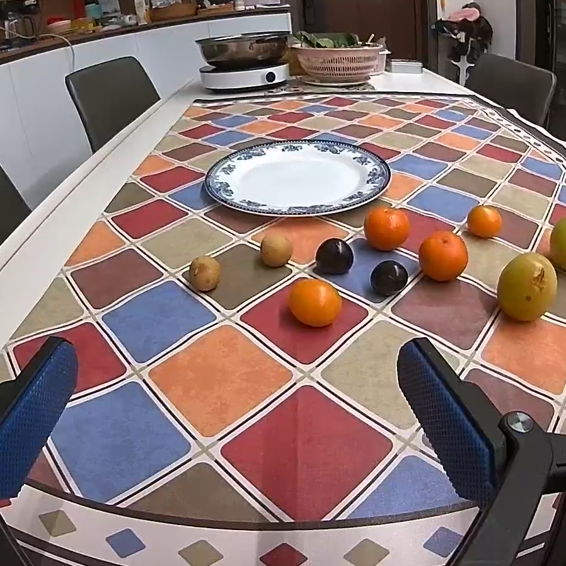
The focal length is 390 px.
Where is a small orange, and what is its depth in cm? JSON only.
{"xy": [313, 301], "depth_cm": 24.3}
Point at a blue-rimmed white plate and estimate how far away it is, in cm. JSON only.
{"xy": [282, 179], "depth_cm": 45.7}
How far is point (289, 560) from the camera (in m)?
0.124
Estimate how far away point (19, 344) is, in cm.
24.7
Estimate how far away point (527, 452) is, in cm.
5.0
